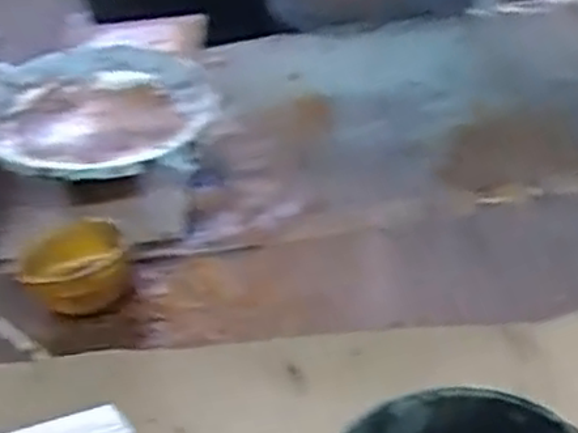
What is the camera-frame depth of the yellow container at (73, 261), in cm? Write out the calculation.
Edges: (15, 268), (132, 268)
True size parallel to the image plane ~ 12.4 cm
Size in pixels = 132 - 15 = 117 px
Focal length ~ 900 px
Distance = focal length * true size / size in pixels = 900 * 12.4 / 117 = 95.4 cm
